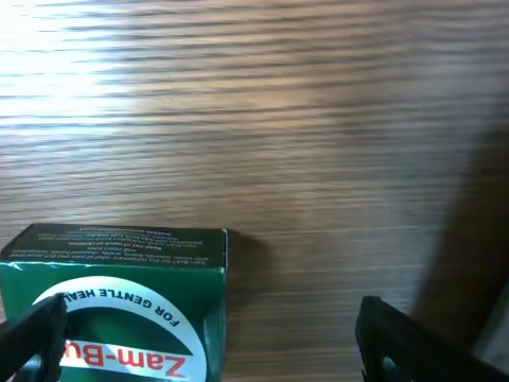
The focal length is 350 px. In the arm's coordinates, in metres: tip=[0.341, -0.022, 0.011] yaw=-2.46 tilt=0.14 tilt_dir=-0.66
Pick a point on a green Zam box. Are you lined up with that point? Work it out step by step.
Green Zam box: at (137, 276)
Spot straight below the gripper: (212, 312)
Offset right in the picture ≈ -0.020 m
Offset up in the picture ≈ 0.011 m
Picture right, in the arm's axes = (cos(yaw), sin(yaw)) = (cos(-2.46), sin(-2.46)) = (-0.777, -0.630)
Picture up, in the arm's axes = (-sin(yaw), cos(yaw)) = (0.630, -0.777)
Move = offset right × picture right + offset up × picture up = -0.020 × (-0.777, -0.630) + 0.011 × (0.630, -0.777) = (0.022, 0.004) m
New position = tip + move = (0.341, -0.022) + (0.022, 0.004) = (0.363, -0.018) m
Length of the move = √(0.022² + 0.004²) = 0.022 m
Lined up (within 0.02 m)? 0.022 ≥ 0.02, so no
